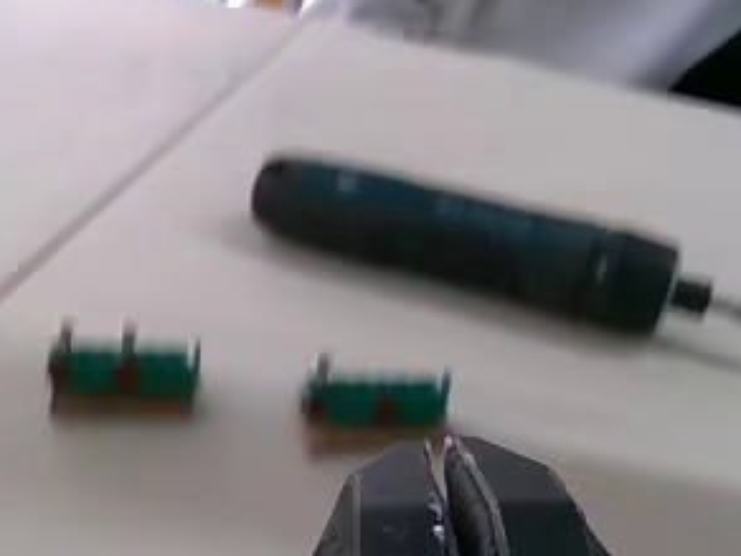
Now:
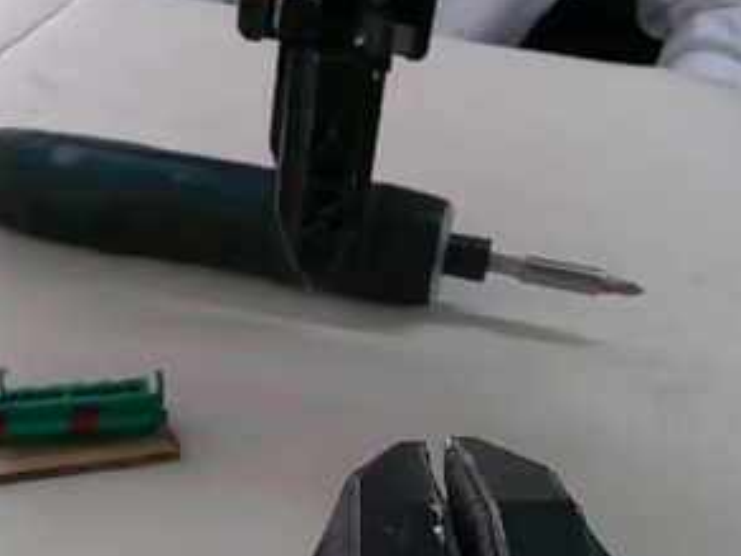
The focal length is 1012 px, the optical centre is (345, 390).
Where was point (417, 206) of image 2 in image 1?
[654, 254]
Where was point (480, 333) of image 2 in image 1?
[696, 365]
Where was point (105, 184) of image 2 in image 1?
[380, 209]
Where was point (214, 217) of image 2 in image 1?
[473, 245]
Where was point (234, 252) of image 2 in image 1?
[485, 276]
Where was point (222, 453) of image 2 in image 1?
hidden
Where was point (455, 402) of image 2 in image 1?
[680, 421]
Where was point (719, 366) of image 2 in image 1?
out of view
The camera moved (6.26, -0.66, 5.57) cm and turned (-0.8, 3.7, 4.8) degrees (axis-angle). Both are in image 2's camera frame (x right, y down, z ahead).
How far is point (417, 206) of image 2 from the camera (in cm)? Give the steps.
Same point in image 1: (654, 254)
Lens distortion: small
With the camera's turn undone = (654, 254) rotated by (0.8, -3.7, -4.8) degrees = (572, 220)
Shift in x = 572 - 417 = 155 px
Pixels from centre = 572 - 345 = 227 px
Depth = (focal length * move right - pixels from centre * move ahead) / shift = (1012 * 6.26 - 227 * 5.57) / 155 = (6335.12 - 1264.39) / 155 = 5070.73 / 155 = 32.7 cm
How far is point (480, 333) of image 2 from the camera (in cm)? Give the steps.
Same point in image 1: (696, 365)
Lens distortion: small
With the camera's turn undone = (696, 365) rotated by (0.8, -3.7, -4.8) degrees = (621, 325)
Shift in x = 621 - 480 = 141 px
Pixels from centre = 621 - 345 = 276 px
Depth = (focal length * move right - pixels from centre * move ahead) / shift = (1012 * 6.26 - 276 * 5.57) / 141 = (6335.12 - 1537.32) / 141 = 4797.8 / 141 = 34.0 cm
